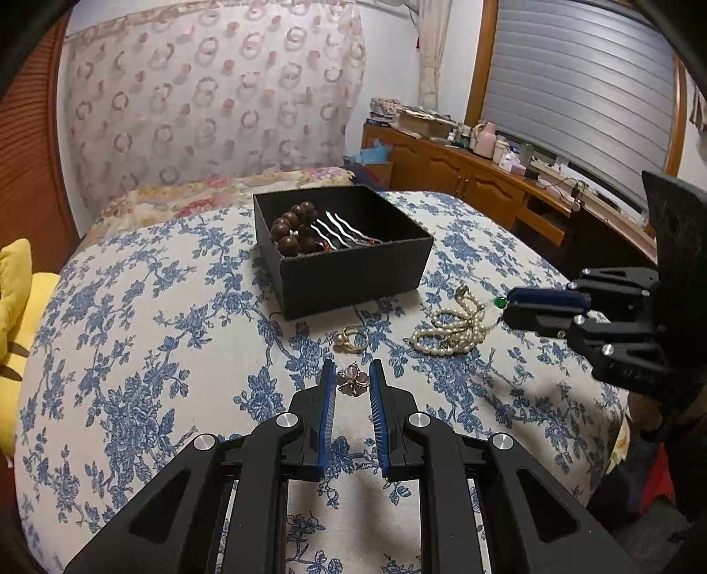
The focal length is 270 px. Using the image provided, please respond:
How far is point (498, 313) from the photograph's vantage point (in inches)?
9.59

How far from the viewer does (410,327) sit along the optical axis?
21.7 centimetres

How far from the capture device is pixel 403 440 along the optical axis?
7.4 centimetres

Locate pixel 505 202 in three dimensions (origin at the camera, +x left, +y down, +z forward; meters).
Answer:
(-0.788, -0.511, 1.185)

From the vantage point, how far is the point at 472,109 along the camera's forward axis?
4.912 feet

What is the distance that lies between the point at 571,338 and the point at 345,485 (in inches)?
5.79

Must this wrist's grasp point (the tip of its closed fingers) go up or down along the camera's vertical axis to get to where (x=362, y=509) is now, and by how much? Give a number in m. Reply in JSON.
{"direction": "down", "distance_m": 0.075}

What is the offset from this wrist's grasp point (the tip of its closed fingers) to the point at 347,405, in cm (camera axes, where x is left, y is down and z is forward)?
(0.3, 3.0, 2.9)

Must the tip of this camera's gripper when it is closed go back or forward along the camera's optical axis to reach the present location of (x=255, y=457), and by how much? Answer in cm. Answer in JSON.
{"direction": "back", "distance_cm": 6.9}

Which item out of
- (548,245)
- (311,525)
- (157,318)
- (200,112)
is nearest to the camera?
(311,525)

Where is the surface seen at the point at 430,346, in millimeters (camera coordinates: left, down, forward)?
(-60, 36, 204)

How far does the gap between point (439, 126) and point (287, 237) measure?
1851 millimetres

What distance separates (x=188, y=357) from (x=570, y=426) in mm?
302

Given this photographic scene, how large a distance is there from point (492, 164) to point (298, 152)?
143.8 centimetres

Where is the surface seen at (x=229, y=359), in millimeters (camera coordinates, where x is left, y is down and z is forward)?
(86, 41, 171)

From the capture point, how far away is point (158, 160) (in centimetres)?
137.1

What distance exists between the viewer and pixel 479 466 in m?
0.064

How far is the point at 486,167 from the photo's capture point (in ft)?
4.001

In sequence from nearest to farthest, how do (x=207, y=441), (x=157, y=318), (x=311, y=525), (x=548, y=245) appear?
(x=207, y=441)
(x=311, y=525)
(x=157, y=318)
(x=548, y=245)

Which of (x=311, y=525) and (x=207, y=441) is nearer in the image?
(x=207, y=441)

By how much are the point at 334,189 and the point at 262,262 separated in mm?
111

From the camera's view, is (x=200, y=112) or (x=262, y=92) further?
(x=262, y=92)

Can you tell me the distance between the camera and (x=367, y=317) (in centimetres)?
21.9

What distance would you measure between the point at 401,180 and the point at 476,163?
65.5 cm

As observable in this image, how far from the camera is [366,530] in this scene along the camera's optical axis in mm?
102

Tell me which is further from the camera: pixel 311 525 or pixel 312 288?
pixel 312 288

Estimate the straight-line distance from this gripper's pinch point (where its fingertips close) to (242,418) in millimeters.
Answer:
76
